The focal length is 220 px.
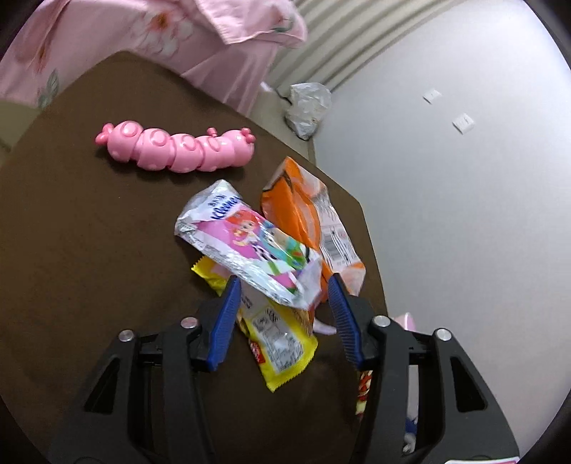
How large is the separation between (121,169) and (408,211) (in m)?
0.891

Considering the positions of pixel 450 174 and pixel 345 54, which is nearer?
pixel 450 174

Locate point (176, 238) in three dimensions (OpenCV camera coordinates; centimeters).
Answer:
(-7.4, 0.7, 13.9)

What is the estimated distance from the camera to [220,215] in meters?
0.134

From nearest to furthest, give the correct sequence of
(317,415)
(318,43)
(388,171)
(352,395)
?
1. (317,415)
2. (352,395)
3. (388,171)
4. (318,43)

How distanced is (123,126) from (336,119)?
5.461 ft

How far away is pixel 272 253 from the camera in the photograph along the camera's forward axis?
13.5 cm

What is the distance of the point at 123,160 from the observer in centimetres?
11.9

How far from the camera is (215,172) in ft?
0.627

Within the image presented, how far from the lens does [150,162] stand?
13.1 centimetres

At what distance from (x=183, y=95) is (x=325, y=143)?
144.1 centimetres

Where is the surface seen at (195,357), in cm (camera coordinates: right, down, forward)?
(-2.9, 4.3, 6.0)

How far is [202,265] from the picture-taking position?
5.25 inches

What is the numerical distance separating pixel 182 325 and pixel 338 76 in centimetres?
220.8

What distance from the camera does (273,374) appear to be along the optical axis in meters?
0.139

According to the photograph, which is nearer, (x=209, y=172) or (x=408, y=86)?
(x=209, y=172)

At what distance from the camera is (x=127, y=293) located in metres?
0.099

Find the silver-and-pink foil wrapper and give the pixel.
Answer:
[249, 250]
